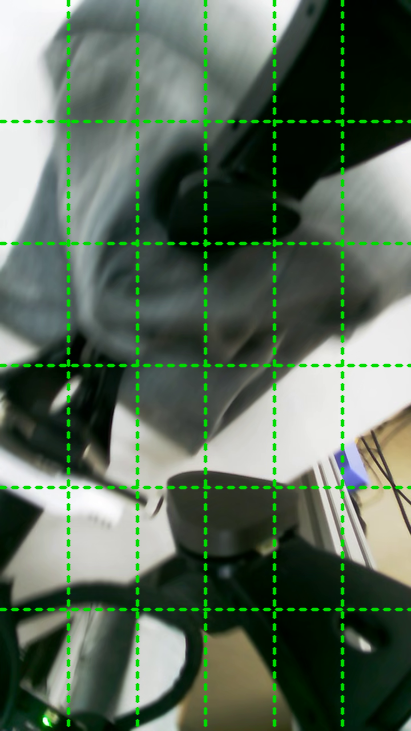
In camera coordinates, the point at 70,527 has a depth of 347 mm.
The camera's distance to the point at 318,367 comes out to 236 mm.
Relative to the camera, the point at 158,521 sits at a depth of 335 mm.
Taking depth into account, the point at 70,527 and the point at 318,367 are 317 mm apart.
